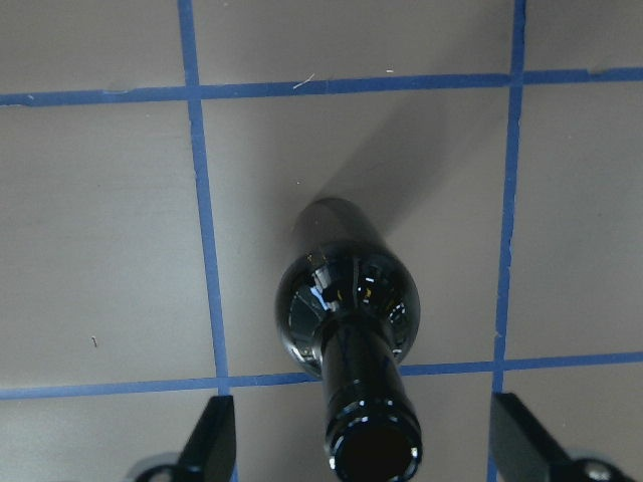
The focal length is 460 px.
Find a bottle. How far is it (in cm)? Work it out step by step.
Pixel: (347, 296)
Edge pixels: (282, 341), (413, 339)
Apparent size = √((413 − 282)² + (341 − 339)²) = 131 px
True size ≈ 6.3 cm
Depth = focal length × true size ÷ apparent size = 460 × 6.3 ÷ 131 = 22.1 cm
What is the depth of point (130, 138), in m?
0.347
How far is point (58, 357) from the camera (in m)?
0.389
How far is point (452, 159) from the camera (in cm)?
36.1
